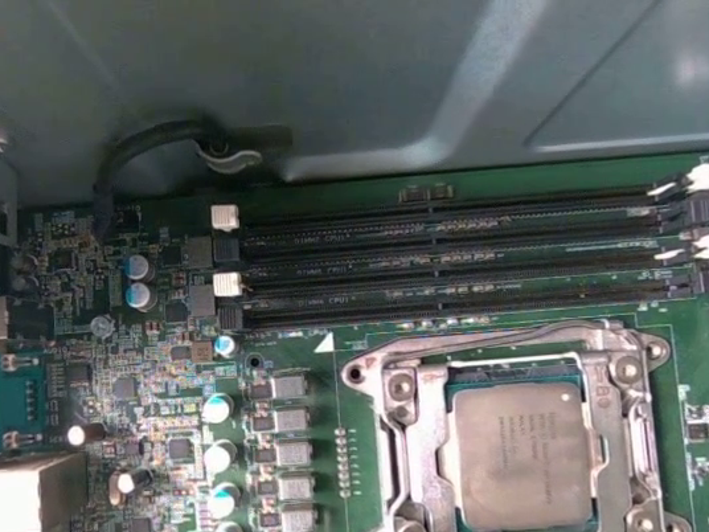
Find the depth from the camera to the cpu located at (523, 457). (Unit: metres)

It's roughly 0.156 m from the lens.

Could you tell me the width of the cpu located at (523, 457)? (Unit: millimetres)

Maybe 43 mm.

